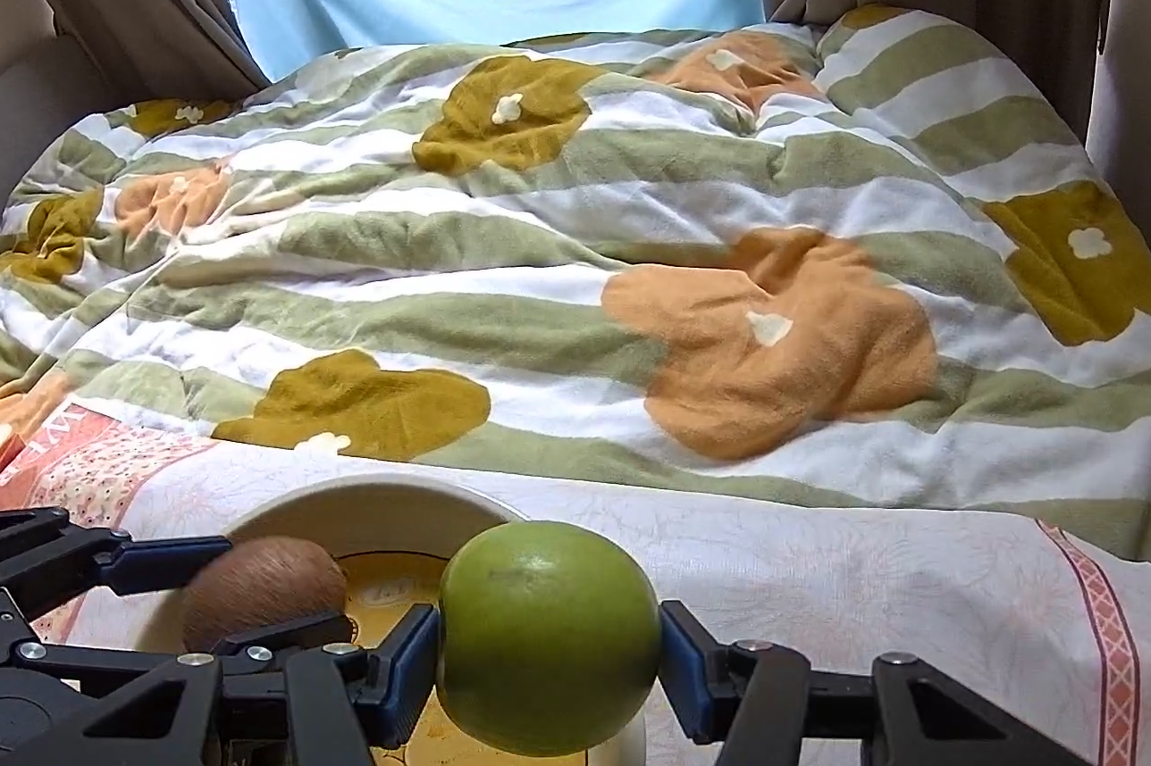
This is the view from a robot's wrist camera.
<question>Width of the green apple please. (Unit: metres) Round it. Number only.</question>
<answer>0.04</answer>
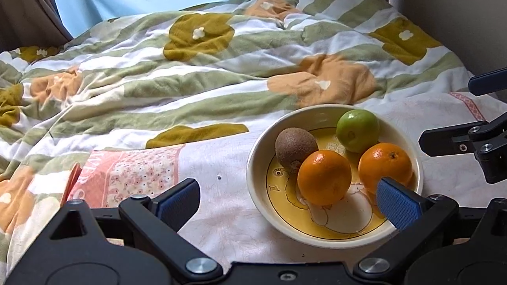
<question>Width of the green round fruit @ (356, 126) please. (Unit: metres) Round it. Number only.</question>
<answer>0.05</answer>
